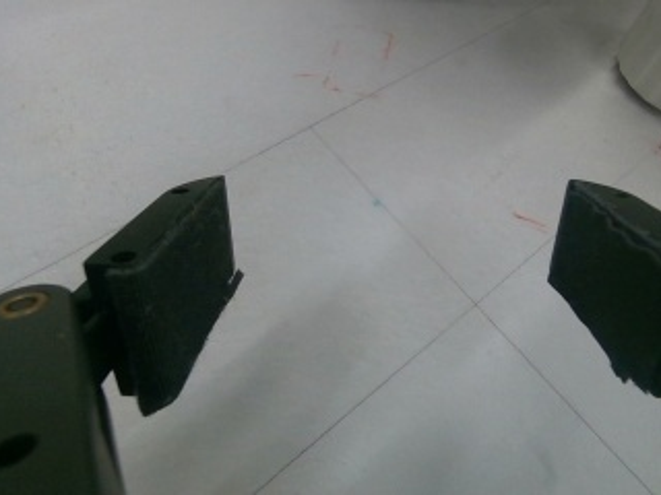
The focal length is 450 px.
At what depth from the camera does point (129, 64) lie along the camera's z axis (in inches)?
7.41

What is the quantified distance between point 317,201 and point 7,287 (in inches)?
3.90

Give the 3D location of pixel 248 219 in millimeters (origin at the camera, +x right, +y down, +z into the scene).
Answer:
(-28, -10, 157)

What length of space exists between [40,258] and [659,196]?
225mm

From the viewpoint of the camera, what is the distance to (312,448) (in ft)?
0.41

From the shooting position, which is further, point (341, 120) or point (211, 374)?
point (341, 120)

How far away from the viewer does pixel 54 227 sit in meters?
0.15

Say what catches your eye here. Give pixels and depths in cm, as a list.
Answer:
- table (133, 93): 18.1 cm

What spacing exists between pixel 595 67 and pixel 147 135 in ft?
0.66

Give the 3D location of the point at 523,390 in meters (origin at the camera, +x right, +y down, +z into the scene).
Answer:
(0.059, 0.044, 0.133)

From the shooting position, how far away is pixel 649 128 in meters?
0.19

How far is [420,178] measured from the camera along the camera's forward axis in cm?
16.9

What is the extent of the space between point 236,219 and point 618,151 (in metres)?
0.16

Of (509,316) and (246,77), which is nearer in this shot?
(509,316)

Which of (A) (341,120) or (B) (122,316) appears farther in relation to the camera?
(A) (341,120)

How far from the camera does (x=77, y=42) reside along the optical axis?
193mm

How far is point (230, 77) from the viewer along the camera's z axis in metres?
0.19

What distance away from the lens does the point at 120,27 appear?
19.8 centimetres
